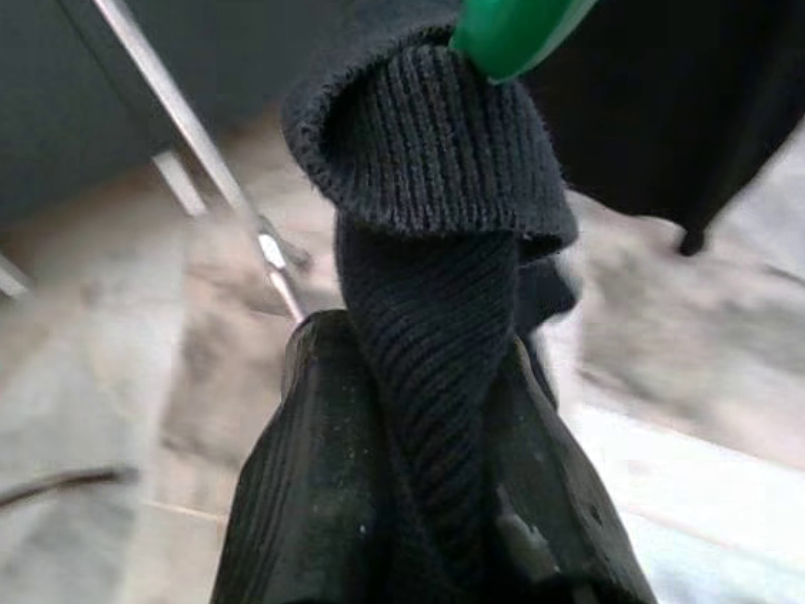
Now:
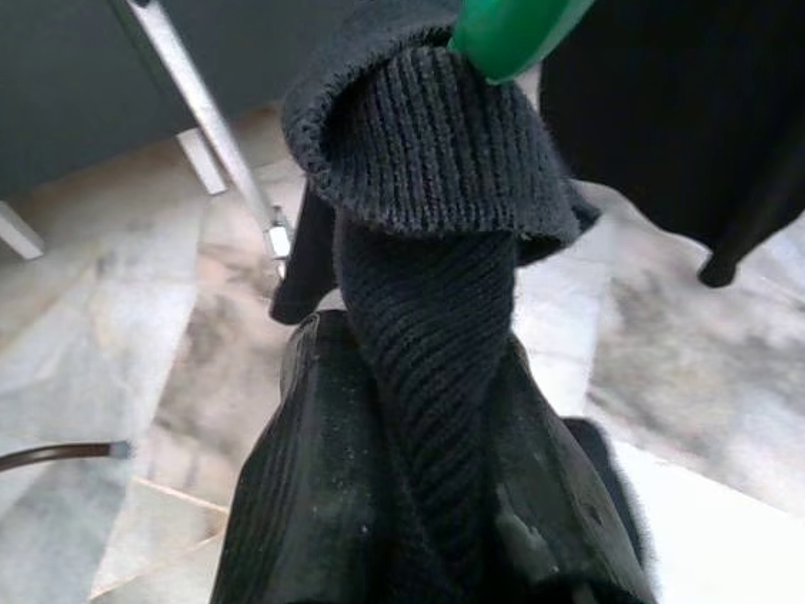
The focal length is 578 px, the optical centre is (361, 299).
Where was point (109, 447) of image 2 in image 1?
[114, 473]
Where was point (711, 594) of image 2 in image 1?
[715, 548]
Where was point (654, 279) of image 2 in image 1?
[630, 257]
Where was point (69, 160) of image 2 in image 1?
[50, 194]
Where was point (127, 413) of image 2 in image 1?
[130, 439]
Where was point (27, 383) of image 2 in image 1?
[25, 419]
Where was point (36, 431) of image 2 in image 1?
[39, 467]
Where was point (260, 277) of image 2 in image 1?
[250, 292]
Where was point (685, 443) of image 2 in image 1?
[673, 407]
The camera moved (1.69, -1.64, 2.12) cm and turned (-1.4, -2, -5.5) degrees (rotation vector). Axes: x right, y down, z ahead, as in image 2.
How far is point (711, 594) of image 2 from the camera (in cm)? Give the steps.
In image 1: (715, 548)
Lens distortion: small
Corrected for the turn = (715, 548) rotated by (1.4, 2, 5.5) degrees = (714, 571)
Disparity in y = 571 - 594 = -23 px
Pixels from centre = 571 - 299 = 272 px
Depth = (focal length * move down - pixels from centre * move ahead) / disparity = (578 * (-1.64) - 272 * 2.12) / (-23) = (-947.92 - 576.64) / (-23) = -1524.56 / (-23) = 66.3 cm
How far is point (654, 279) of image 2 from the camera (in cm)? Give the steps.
In image 1: (630, 257)
Lens distortion: small
Corrected for the turn = (630, 257) rotated by (1.4, 2, 5.5) degrees = (659, 269)
Disparity in y = 269 - 279 = -10 px
Pixels from centre = 269 - 299 = -30 px
Depth = (focal length * move down - pixels from centre * move ahead) / disparity = (578 * (-1.64) - (-30) * 2.12) / (-10) = (-947.92 - (-63.6)) / (-10) = -884.32 / (-10) = 88.4 cm
